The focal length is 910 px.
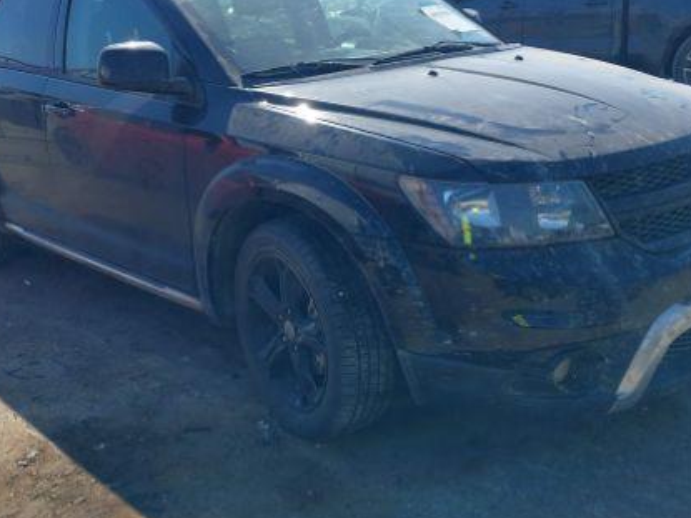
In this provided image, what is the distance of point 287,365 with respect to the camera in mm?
3539

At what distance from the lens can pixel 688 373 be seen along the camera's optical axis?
3058 mm

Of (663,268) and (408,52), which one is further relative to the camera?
(408,52)

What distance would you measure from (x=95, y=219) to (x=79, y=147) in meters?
0.35

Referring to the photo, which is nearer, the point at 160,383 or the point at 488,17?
the point at 160,383

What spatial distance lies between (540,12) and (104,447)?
7669 mm

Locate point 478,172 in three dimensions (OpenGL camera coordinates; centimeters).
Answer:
(40, 26, -279)

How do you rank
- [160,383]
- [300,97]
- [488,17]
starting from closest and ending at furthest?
[300,97], [160,383], [488,17]

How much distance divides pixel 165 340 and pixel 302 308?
135 cm

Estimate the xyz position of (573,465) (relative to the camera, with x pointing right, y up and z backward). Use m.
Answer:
(0.78, -0.70, -3.21)

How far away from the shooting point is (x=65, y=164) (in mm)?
4377

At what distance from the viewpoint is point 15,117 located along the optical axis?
15.5 ft

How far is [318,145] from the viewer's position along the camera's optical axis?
10.2 feet

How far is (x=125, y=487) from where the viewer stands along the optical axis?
3.22 meters

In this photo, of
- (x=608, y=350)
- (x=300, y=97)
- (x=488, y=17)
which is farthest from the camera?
(x=488, y=17)

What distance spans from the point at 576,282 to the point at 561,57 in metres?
1.71

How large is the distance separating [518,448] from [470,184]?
1.07 meters

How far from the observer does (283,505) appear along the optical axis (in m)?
3.06

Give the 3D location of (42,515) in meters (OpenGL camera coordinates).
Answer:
(-1.03, -0.87, -3.10)

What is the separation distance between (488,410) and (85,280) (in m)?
3.16

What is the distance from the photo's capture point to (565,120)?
3.09 metres

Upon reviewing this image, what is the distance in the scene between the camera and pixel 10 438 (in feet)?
11.9
